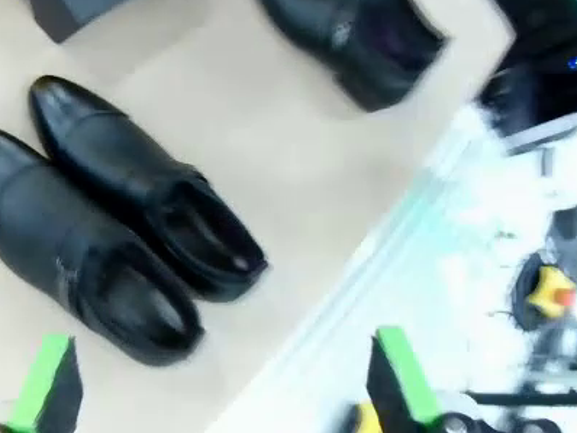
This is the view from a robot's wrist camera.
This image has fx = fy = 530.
Prompt: Give me the depth of pixel [570, 303].
Response: 95.6 centimetres

Prompt: What distance is pixel [192, 142] from the camera at?
Response: 52.9 centimetres

Prompt: What's the distance from my viewpoint to pixel [283, 104]?
Response: 59.8 centimetres

Prompt: How much farther from the viewer is pixel [100, 380] than pixel [84, 262]?
Response: 7.7 centimetres

Prompt: Between pixel [142, 155] and pixel [395, 361], what's closest to the camera?
Response: pixel [395, 361]

Prompt: Measure how far pixel [570, 303] and pixel [142, 155] are from each other.
Response: 90.4 centimetres

